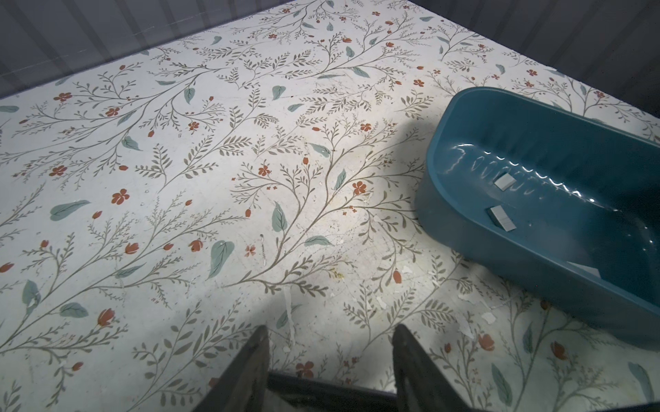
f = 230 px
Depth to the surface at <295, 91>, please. about 12.9 in
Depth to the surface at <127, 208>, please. about 9.0 in
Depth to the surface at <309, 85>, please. about 13.2 in
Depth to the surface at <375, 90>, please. about 13.2 in
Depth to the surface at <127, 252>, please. about 8.1 in
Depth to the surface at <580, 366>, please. about 7.0 in
